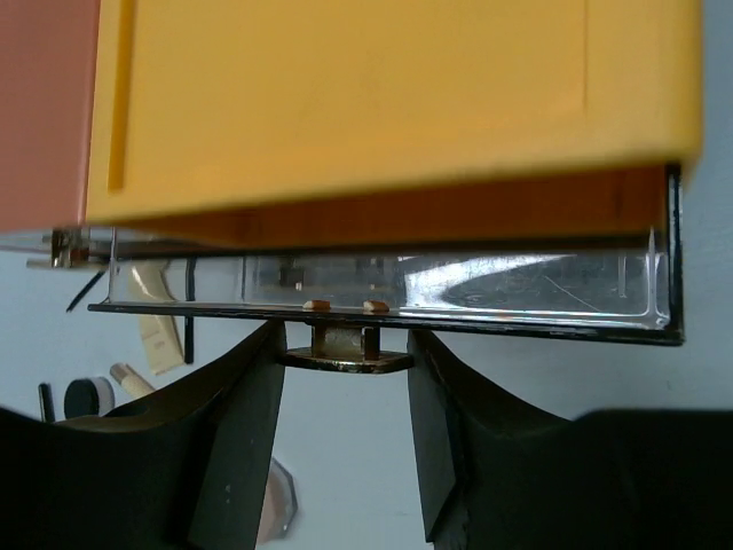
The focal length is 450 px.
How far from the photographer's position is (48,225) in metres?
0.162

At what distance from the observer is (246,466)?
9.9 cm

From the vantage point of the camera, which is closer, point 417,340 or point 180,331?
point 417,340

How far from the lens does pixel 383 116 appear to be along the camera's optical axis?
8.8 centimetres

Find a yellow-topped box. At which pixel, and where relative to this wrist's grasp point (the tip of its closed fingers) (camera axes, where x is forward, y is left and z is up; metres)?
(378, 103), offset (-0.060, -0.009, 0.052)

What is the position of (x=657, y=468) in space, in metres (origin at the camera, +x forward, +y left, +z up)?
(0.031, -0.020, -0.013)

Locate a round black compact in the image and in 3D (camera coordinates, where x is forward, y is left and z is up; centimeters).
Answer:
(86,395), at (51.6, 32.6, -13.3)

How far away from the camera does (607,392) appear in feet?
0.884

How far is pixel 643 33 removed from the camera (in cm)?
6.8

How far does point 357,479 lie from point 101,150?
30.0 centimetres

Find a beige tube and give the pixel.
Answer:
[155,321]

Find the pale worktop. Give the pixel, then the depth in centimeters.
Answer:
(344, 458), 36.2 centimeters

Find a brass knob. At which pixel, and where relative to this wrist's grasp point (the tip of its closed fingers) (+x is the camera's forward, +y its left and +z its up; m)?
(344, 344), offset (-0.019, 0.000, -0.002)

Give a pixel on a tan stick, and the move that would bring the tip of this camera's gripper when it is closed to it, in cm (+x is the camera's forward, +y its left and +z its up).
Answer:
(132,378), offset (34.7, 25.5, -9.1)

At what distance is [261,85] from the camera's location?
0.110m

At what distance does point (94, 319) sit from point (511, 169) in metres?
0.619

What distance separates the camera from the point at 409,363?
13.6cm

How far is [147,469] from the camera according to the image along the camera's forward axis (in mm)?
54

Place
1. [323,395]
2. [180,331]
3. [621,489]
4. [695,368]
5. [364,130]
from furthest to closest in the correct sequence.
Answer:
[180,331]
[323,395]
[695,368]
[364,130]
[621,489]

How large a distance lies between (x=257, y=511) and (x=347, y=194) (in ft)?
0.263

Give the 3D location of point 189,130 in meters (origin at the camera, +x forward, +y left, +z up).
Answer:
(0.123, 0.049, 0.042)

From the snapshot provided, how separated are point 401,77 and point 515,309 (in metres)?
0.063

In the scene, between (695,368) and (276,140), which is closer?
(276,140)
